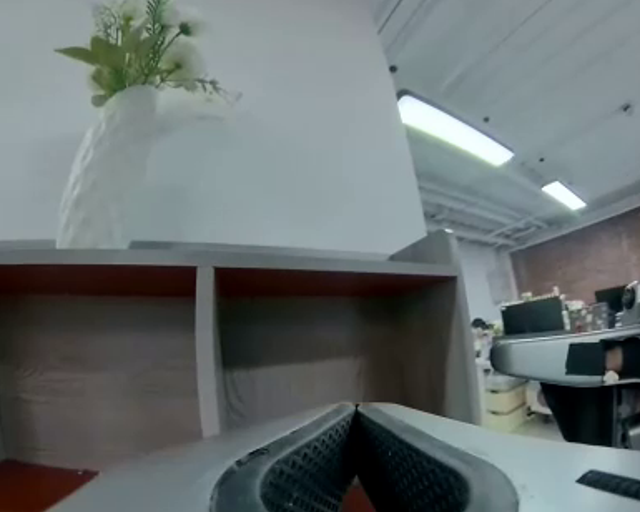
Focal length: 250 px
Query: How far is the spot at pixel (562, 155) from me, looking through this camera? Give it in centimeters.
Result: 210.8
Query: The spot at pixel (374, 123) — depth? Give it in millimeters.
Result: 488
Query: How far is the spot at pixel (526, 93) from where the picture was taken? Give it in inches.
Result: 60.5
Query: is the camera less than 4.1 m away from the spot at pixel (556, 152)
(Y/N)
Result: Y.
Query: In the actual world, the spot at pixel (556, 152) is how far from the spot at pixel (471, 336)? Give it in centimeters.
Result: 342.2
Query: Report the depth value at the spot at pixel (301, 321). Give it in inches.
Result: 12.2
